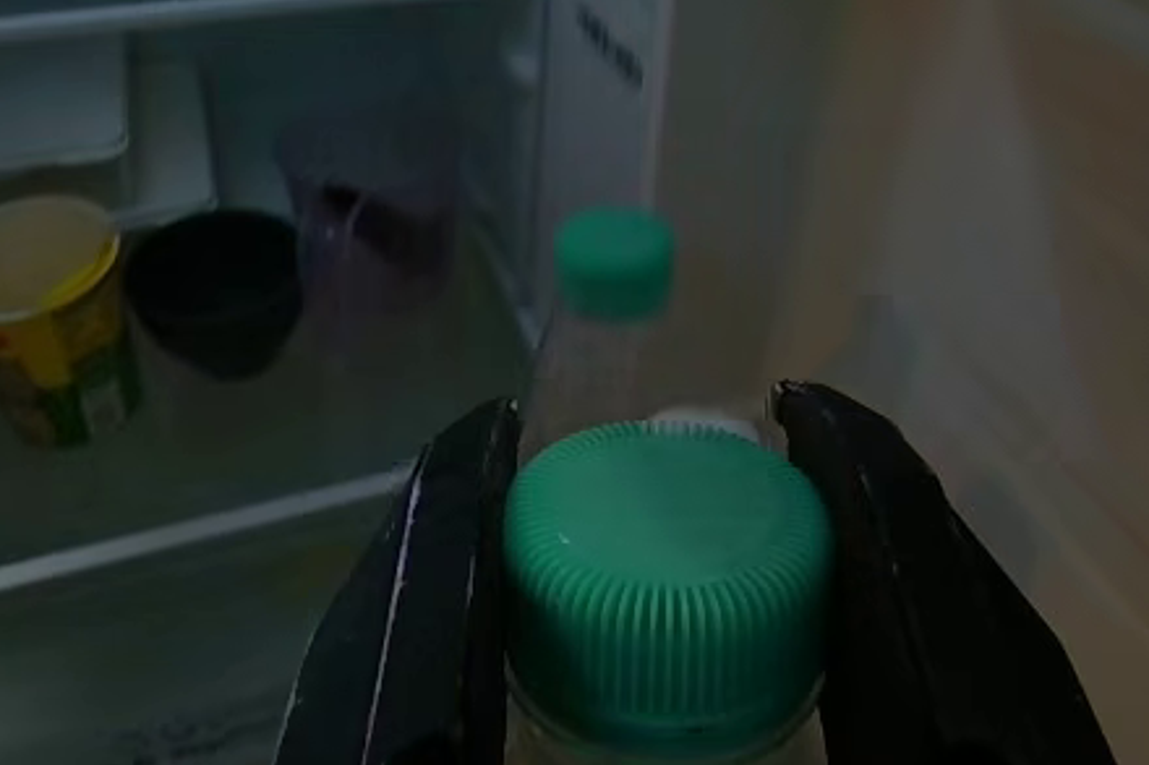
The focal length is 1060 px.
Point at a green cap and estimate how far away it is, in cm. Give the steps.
Position in the image: (667, 546)
Edge pixels: (668, 426), (668, 755)
Size in pixels = 755 - 426 = 329 px
True size ≈ 2.7 cm
Depth = focal length * true size / size in pixels = 1060 * 2.7 / 329 = 8.7 cm
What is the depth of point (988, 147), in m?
0.247
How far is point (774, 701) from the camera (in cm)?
7.9
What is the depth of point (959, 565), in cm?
7.5
